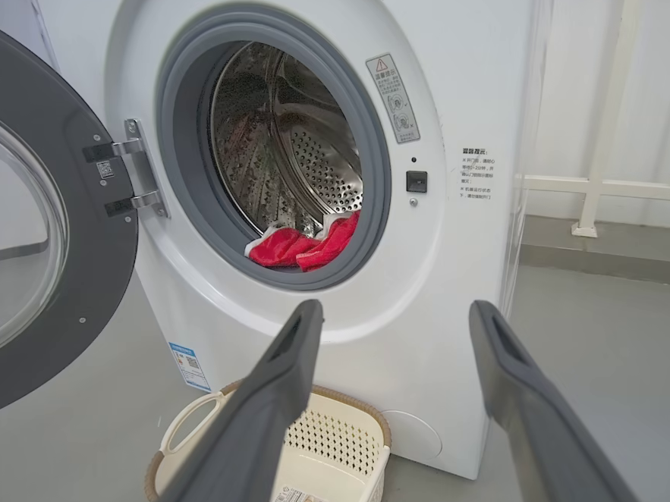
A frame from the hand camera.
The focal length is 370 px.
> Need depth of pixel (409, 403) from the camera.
The photo places pixel (409, 403) at a depth of 48.7 cm.
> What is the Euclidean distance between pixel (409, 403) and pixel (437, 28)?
The estimated distance from pixel (437, 28) to pixel (409, 403) is 43.3 cm.
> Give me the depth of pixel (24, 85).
Along the camera's viewing axis, pixel (24, 85) is 42.7 cm out.
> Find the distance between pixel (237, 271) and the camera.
The depth of pixel (237, 271) is 56.4 cm.
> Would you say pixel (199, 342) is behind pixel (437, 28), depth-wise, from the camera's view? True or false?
True.
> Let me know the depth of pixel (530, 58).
Along the camera's viewing axis, pixel (530, 58) is 26.5 cm out.
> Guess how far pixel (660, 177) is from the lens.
From where the picture was taken, pixel (660, 177) is about 90.4 cm away.
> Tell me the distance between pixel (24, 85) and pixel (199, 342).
Measured in 3D, the distance from pixel (24, 85) to pixel (199, 342) is 42.4 cm.
